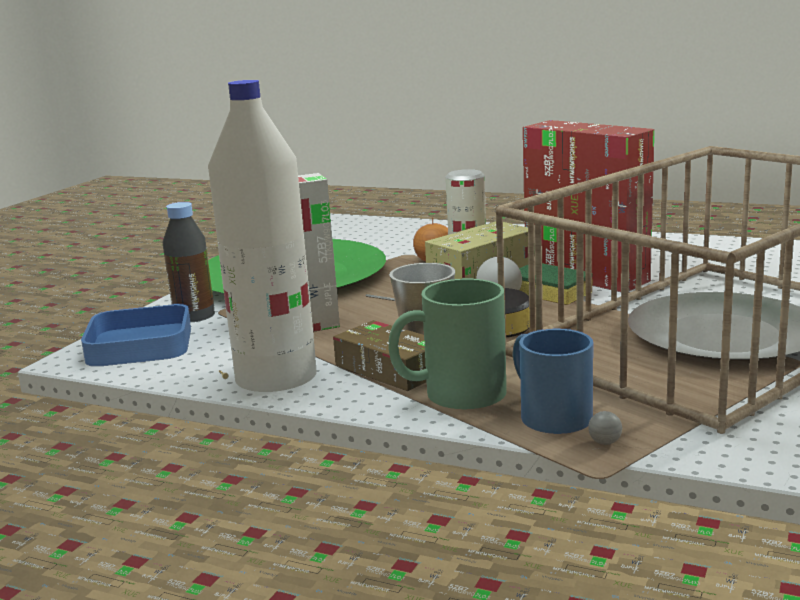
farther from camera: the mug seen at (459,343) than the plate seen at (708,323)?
No.
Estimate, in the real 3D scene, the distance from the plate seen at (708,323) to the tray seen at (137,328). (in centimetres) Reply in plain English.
About 68.2 centimeters.
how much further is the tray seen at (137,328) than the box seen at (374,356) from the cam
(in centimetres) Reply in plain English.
The tray seen at (137,328) is 20.0 centimeters farther back.
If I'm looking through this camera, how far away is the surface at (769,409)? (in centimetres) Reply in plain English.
Looks like 90.5 centimeters.
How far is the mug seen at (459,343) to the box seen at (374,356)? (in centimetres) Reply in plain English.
Straight line: 12.3 centimeters.
